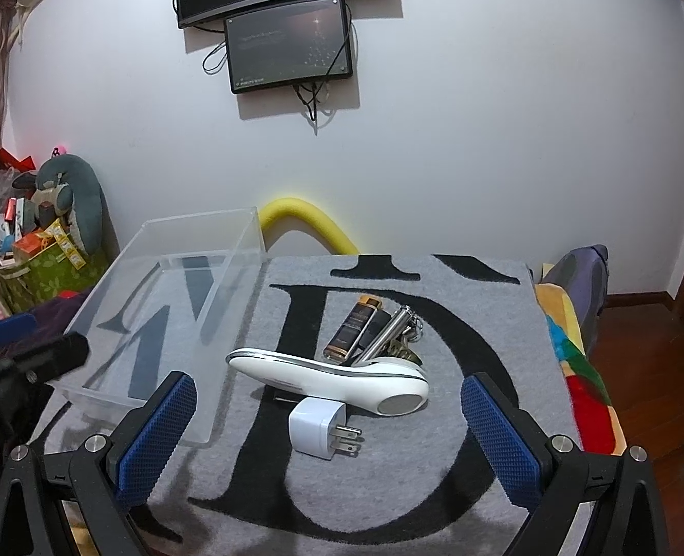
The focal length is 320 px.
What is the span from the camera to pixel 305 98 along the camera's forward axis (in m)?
0.93

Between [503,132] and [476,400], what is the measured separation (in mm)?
1142

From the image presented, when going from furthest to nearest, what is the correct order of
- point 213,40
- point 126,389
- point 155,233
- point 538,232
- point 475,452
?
point 538,232 → point 213,40 → point 155,233 → point 126,389 → point 475,452

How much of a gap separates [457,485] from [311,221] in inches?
41.05

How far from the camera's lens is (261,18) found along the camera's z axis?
72.4 centimetres

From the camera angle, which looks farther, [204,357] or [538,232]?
[538,232]

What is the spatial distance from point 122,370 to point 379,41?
1.09m

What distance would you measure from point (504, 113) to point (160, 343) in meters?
1.17

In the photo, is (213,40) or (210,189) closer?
(213,40)

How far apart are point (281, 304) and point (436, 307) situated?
6.55 inches

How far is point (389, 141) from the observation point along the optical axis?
1006 mm

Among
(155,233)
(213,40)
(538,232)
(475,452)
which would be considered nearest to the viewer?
(475,452)

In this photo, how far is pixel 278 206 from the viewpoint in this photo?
3.652 ft

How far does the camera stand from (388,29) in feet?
2.61

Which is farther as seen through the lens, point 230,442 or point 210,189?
point 210,189

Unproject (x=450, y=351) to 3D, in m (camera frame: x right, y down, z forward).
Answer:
(0.102, 0.068, 0.279)

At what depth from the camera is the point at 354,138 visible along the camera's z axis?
1.01 meters

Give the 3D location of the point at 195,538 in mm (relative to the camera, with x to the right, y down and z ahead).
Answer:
(-101, 184, 149)

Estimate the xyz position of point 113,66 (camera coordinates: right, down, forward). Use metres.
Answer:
(-0.923, -0.893, 0.831)

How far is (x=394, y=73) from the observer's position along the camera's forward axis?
2.882 ft

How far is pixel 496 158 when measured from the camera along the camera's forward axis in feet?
3.25

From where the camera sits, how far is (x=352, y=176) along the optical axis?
1.08 meters

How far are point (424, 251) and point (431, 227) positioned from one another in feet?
0.35
